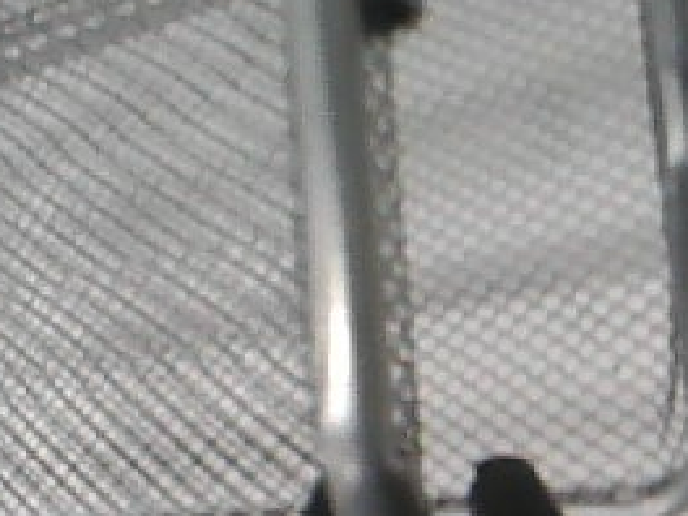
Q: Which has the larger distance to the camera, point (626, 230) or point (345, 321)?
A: point (626, 230)
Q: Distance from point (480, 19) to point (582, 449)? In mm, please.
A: 82
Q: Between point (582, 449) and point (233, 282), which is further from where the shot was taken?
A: point (233, 282)
